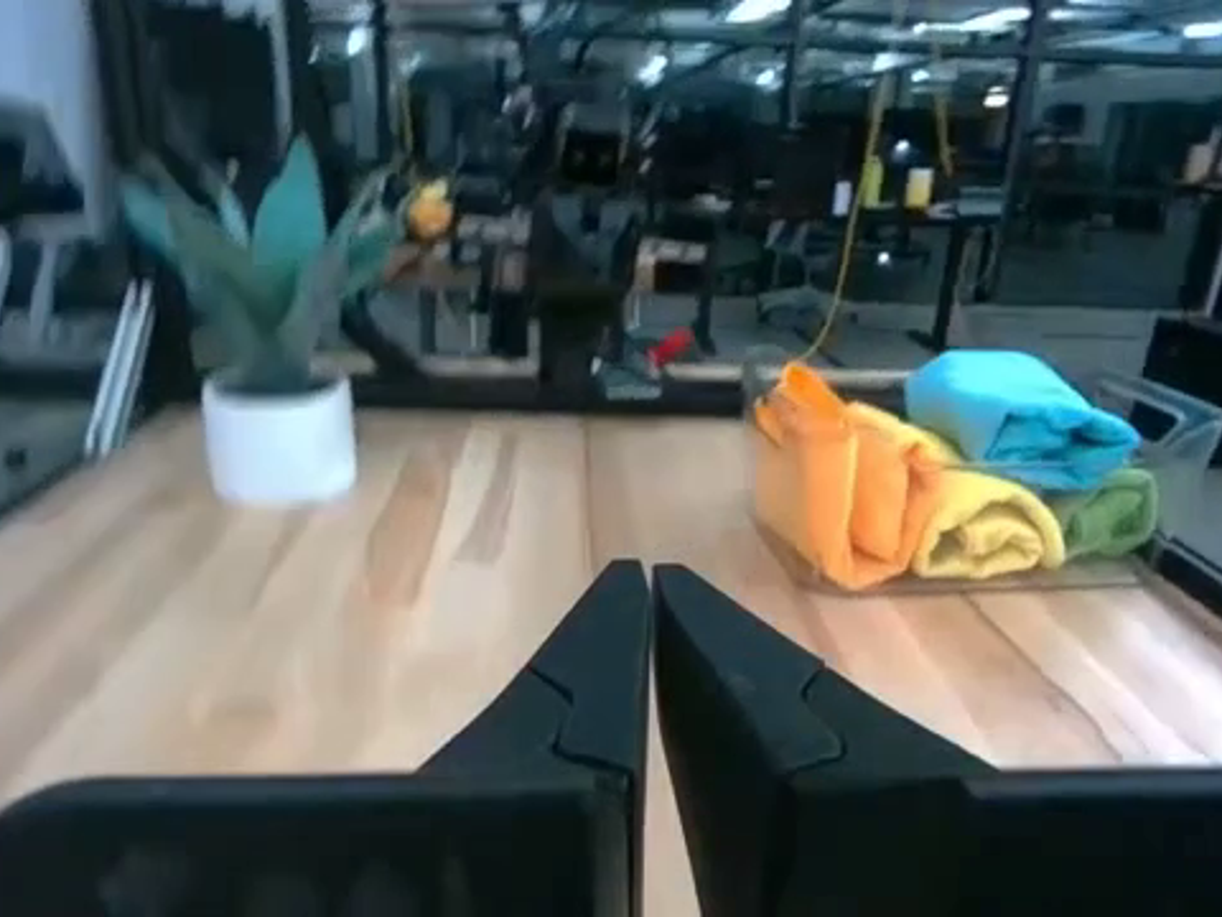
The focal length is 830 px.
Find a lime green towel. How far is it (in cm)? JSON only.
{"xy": [1103, 510], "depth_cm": 50.0}
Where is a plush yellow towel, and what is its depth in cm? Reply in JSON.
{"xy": [996, 531], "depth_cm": 48.0}
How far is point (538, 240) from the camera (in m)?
0.575
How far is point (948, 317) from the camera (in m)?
4.026
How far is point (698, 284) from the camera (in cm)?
61.1
